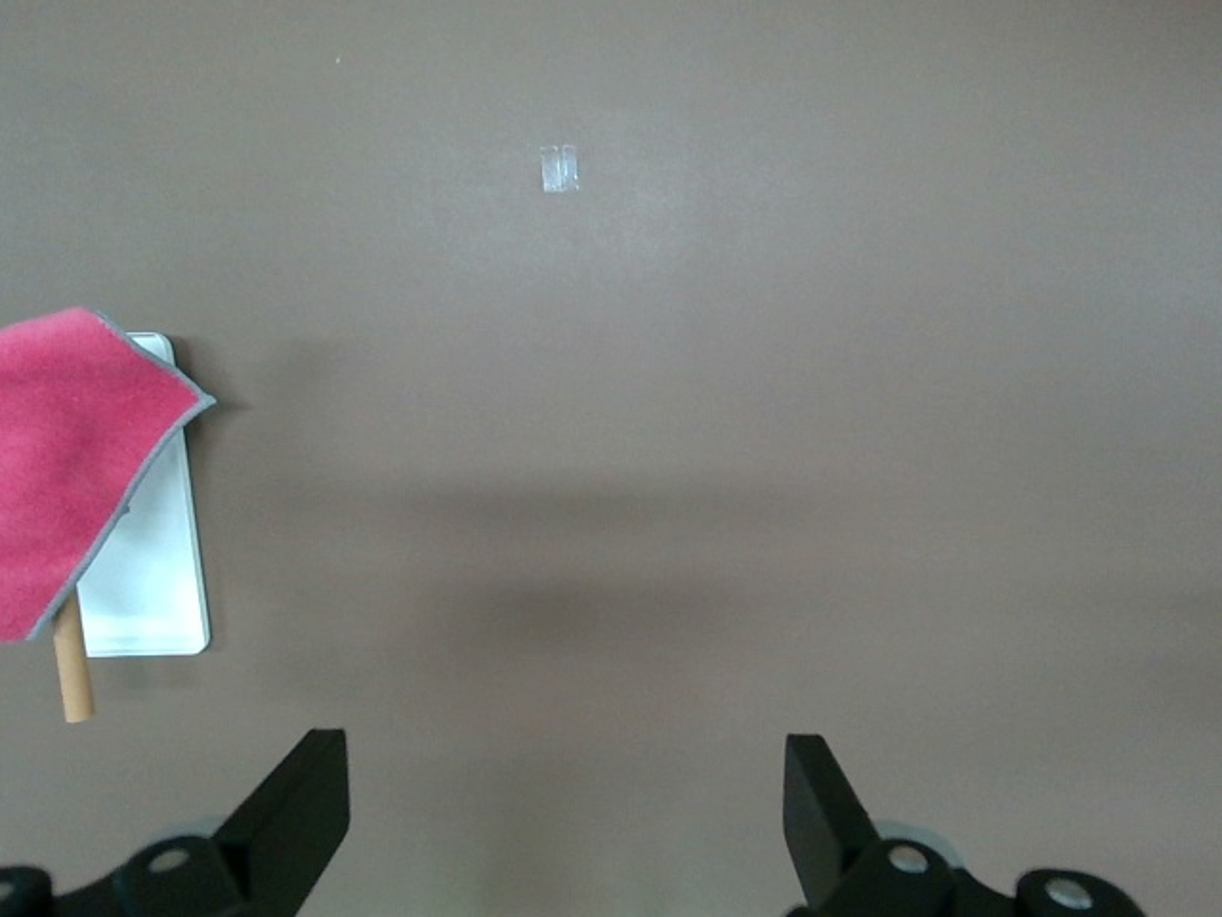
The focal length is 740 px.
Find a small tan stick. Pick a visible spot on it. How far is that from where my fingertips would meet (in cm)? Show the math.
Where the fingertips would meet: pixel (570, 746), depth ≈ 16.4 cm
Small tan stick: pixel (75, 675), depth ≈ 46.2 cm
Ahead = object depth − fingertip depth = 46.2 − 16.4 = 29.8 cm
Right of the fingertips ≈ -33.1 cm
Down from the fingertips ≈ 6.9 cm
Distance = √(ahead² + right² + down²) = √(29.8² + (-33.1)² + 6.9²) = 45.1 cm
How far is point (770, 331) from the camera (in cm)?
52.8
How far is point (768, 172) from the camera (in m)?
0.508
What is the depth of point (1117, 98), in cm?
50.2
